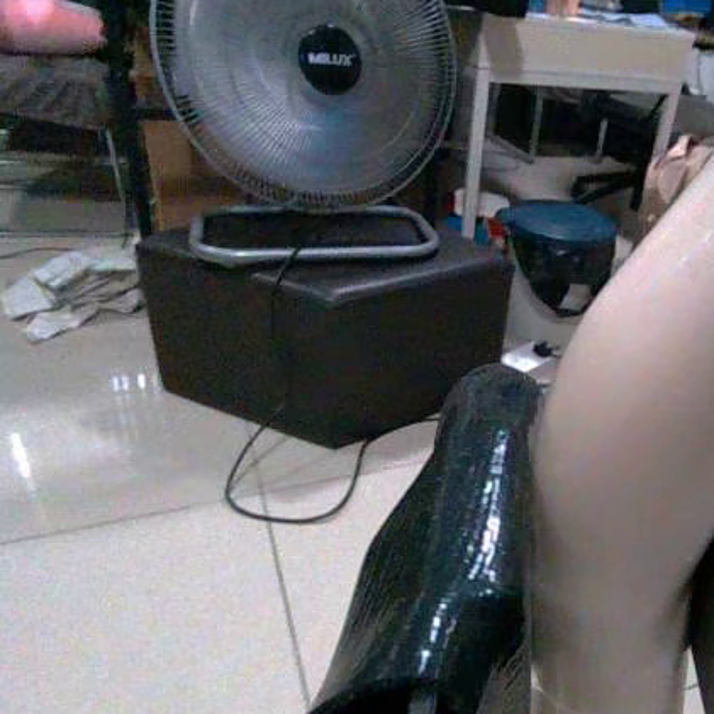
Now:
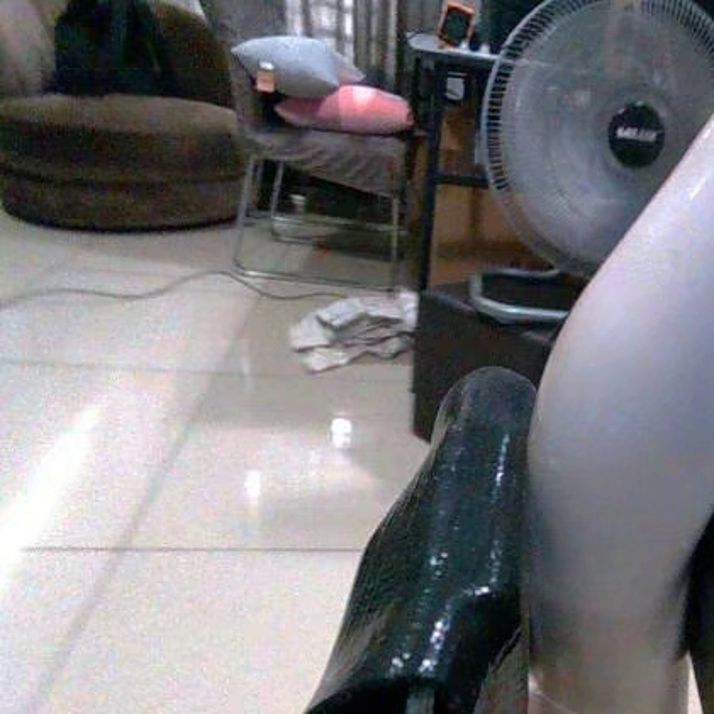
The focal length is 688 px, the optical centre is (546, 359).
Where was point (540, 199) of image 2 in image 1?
[240, 135]
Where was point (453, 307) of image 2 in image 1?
[175, 256]
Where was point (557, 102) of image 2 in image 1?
[236, 22]
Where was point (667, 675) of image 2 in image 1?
on the gripper
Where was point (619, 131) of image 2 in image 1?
[311, 55]
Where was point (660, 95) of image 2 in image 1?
[353, 18]
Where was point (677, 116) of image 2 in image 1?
[372, 41]
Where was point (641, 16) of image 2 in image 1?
out of view
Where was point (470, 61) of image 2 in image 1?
out of view
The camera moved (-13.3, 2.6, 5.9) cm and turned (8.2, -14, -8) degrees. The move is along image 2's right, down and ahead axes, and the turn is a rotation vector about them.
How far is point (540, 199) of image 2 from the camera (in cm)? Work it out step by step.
Same point in image 1: (240, 135)
Lens distortion: small
Without the rotation = (240, 135) rotated by (-8.2, 14, 8) degrees = (455, 226)
Parallax in x = 455 − 540 = -85 px
Pixels from centre = 455 − 546 = -91 px
Depth = (focal length × move right − pixels from centre × move ahead) ÷ parallax = (688 × (-13.3) − (-91) × 5.9) ÷ (-85) = (-9150.4 − (-536.9)) ÷ (-85) = -8613.5 ÷ (-85) = 101.3 cm
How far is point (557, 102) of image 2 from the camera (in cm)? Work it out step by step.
Same point in image 1: (236, 22)
Lens distortion: small
Without the rotation = (236, 22) rotated by (-8.2, 14, 8) degrees = (469, 130)
Parallax in x = 469 − 557 = -88 px
Pixels from centre = 469 − 546 = -77 px
Depth = (focal length × move right − pixels from centre × move ahead) ÷ parallax = (688 × (-13.3) − (-77) × 5.9) ÷ (-88) = (-9150.4 − (-454.3)) ÷ (-88) = -8696.1 ÷ (-88) = 98.8 cm
